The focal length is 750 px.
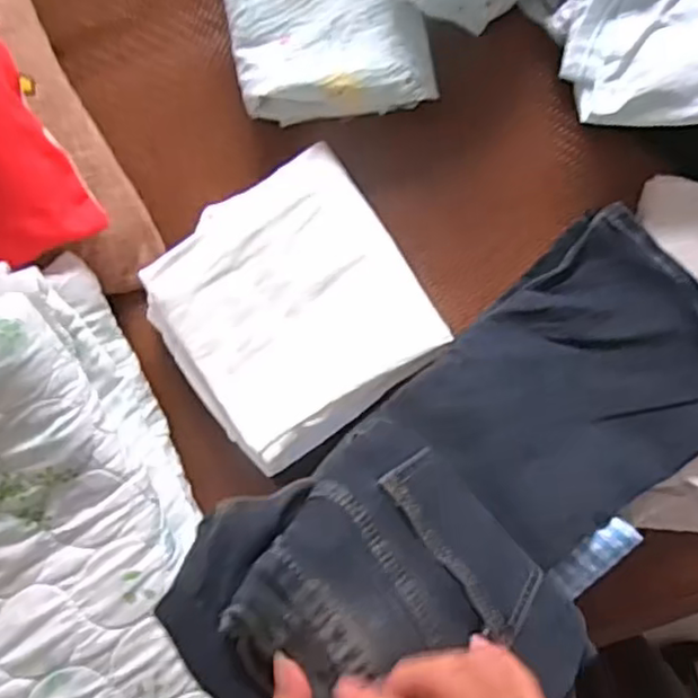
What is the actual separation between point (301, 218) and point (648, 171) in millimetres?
326

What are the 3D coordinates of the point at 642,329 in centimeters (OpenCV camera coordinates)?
(25.8, -1.7, 63.9)

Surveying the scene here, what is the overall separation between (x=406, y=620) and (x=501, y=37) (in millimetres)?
531

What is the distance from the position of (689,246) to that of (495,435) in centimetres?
25.4

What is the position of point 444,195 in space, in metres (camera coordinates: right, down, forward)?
(0.092, -0.145, 0.704)

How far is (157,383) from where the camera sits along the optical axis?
0.754 m

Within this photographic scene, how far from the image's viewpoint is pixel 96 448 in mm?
616

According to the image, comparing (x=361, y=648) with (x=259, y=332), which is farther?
(x=259, y=332)

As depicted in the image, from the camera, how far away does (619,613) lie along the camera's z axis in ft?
2.251

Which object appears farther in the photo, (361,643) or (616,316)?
(616,316)

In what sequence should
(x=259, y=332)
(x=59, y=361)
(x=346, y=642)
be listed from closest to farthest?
(x=346, y=642) < (x=59, y=361) < (x=259, y=332)

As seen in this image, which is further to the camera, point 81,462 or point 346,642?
point 81,462

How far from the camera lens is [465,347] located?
652 millimetres

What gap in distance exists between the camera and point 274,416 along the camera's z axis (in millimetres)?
689

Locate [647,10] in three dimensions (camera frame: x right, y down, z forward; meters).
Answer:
(0.251, -0.283, 0.608)

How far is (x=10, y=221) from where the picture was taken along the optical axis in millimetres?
655

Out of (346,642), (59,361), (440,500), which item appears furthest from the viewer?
(59,361)

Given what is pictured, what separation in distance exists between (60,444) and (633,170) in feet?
1.798

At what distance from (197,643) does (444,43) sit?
558 millimetres

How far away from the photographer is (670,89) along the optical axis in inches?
23.59

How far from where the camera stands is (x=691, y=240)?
661mm

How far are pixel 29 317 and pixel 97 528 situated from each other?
175 millimetres

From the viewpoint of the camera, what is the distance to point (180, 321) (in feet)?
2.275
